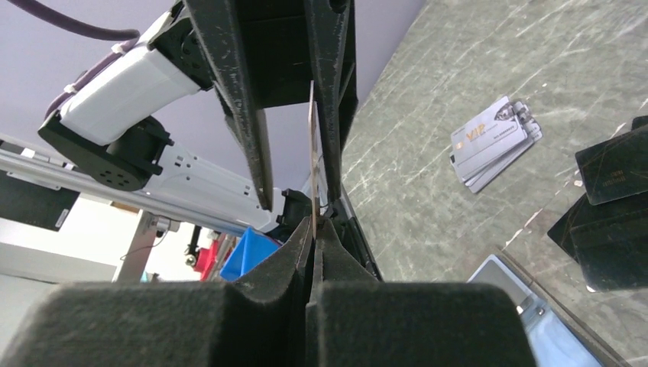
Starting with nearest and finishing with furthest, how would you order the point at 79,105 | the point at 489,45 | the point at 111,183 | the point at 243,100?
the point at 243,100 → the point at 79,105 → the point at 111,183 → the point at 489,45

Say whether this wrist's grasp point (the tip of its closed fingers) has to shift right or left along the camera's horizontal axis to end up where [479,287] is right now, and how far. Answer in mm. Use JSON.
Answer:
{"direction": "right", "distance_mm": 21}

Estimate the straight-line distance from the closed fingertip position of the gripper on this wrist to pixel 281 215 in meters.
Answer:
0.396

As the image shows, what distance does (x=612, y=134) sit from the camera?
28.8 cm

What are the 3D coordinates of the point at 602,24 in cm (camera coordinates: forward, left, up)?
(33.2, -27.6, 15.9)

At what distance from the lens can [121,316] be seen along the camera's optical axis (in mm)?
31

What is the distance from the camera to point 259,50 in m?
0.170

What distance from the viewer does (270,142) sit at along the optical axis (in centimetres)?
81.7

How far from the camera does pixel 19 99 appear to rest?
0.644 m

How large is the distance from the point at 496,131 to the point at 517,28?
15.8 cm

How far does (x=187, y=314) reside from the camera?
31 millimetres

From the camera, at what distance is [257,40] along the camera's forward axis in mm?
167

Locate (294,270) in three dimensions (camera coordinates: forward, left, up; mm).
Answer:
(85, 9, -23)

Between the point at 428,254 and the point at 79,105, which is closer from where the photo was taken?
the point at 79,105

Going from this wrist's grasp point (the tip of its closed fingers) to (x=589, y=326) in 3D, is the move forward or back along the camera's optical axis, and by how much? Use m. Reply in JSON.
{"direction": "forward", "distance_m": 0.106}

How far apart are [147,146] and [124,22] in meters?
0.350

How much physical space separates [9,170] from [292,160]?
589 mm

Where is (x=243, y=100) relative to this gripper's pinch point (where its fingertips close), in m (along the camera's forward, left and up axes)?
(-0.013, 0.030, 0.052)

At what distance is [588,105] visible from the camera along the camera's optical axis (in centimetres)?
31.6

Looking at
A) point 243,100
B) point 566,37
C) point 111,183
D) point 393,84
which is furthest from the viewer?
point 393,84

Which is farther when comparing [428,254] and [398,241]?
[398,241]

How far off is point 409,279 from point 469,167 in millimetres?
165

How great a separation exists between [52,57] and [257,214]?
1.660 feet

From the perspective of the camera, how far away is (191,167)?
1.517ft

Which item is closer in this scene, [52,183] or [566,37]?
[566,37]

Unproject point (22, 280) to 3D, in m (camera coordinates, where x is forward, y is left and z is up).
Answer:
(2.777, 2.601, -0.830)

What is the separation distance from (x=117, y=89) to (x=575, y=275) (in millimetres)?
442
